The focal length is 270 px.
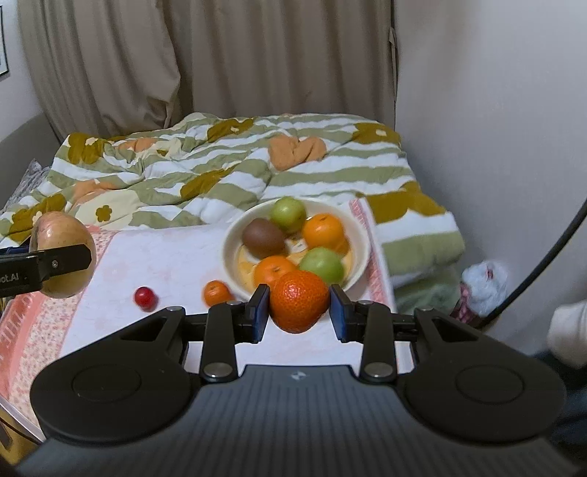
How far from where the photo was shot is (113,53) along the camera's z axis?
959mm

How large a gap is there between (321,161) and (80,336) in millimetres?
861

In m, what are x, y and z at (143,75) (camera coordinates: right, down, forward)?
(-0.784, -0.773, 1.074)

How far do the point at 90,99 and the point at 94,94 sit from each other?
86 mm

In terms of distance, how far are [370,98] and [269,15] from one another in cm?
70.1

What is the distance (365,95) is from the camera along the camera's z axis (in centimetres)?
134.4

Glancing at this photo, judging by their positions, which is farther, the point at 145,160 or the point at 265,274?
the point at 145,160

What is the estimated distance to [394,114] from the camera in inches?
50.07

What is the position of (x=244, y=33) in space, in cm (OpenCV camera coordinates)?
(-26.3, -96.4, 109.2)

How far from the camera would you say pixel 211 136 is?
3.742 ft

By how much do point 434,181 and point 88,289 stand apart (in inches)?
44.21

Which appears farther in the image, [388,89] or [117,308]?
[388,89]

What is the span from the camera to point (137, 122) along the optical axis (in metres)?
1.26

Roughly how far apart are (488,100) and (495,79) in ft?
0.24

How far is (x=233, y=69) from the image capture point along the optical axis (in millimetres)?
1237

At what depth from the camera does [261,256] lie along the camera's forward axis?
0.37 meters

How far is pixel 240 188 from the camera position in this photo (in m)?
0.78

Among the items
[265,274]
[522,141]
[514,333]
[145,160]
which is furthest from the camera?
[145,160]

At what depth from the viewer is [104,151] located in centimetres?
96.6

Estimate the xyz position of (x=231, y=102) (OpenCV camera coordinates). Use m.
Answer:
(-0.367, -0.699, 1.384)

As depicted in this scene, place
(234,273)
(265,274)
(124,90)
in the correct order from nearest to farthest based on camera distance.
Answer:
1. (265,274)
2. (234,273)
3. (124,90)

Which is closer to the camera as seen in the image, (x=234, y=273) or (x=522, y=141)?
(x=234, y=273)

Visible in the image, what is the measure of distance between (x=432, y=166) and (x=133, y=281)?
1.04m
